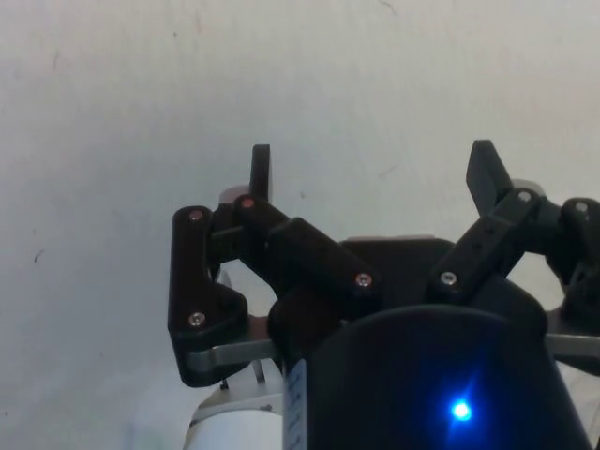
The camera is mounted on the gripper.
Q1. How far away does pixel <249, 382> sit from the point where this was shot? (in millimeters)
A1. 597 mm

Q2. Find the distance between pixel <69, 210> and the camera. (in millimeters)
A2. 457 mm

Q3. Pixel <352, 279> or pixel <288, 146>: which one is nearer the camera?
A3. Pixel <352, 279>

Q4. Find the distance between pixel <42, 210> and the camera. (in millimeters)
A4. 454 mm

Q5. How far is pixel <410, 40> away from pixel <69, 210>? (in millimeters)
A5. 292 mm

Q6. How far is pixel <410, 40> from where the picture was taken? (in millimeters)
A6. 411 mm

